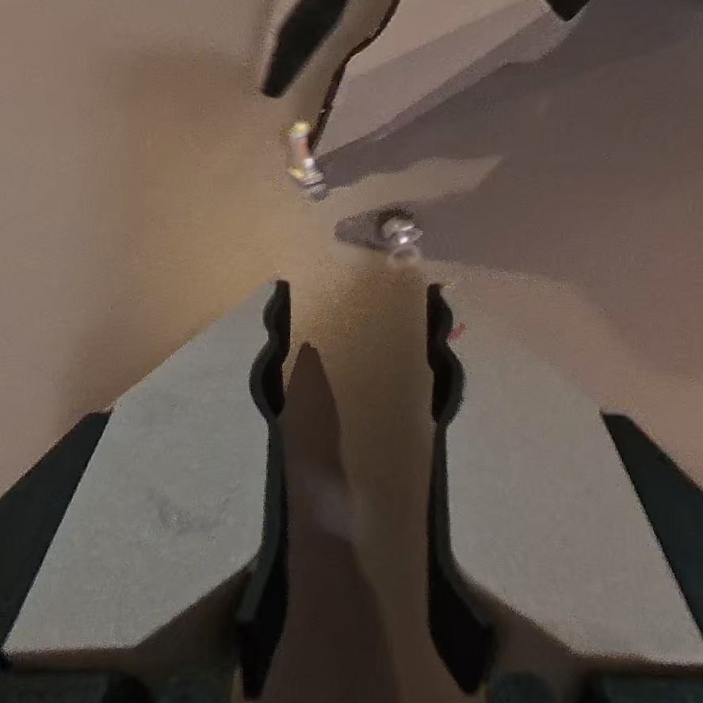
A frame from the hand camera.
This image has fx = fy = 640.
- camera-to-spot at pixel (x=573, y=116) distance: 0.189 meters
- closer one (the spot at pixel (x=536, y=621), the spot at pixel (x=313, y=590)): The spot at pixel (x=536, y=621)
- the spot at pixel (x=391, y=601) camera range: 0.158 meters
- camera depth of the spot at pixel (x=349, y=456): 0.167 meters
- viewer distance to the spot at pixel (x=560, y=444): 0.088 meters
